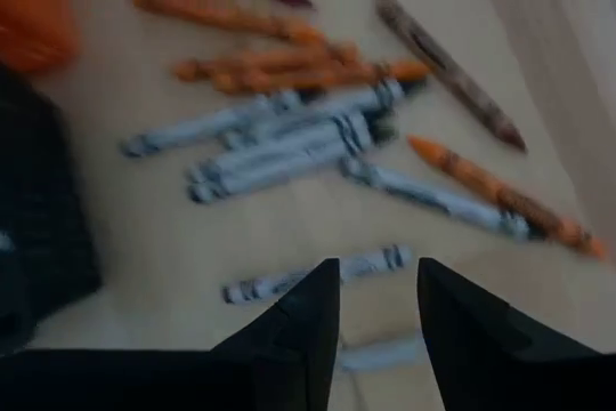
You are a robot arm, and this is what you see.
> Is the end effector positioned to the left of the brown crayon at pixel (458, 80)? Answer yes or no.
Yes
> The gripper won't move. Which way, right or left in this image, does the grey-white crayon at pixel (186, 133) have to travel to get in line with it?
Right
